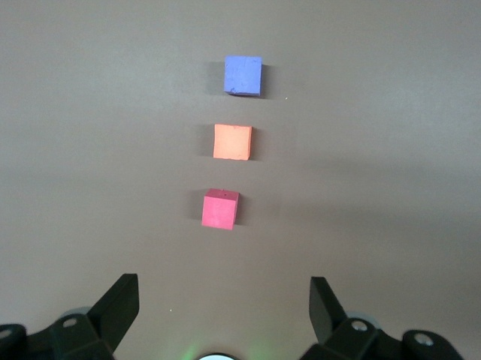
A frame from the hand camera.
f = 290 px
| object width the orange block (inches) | 3 |
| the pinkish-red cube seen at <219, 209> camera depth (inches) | 21 |
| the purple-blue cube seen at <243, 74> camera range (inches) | 19 |
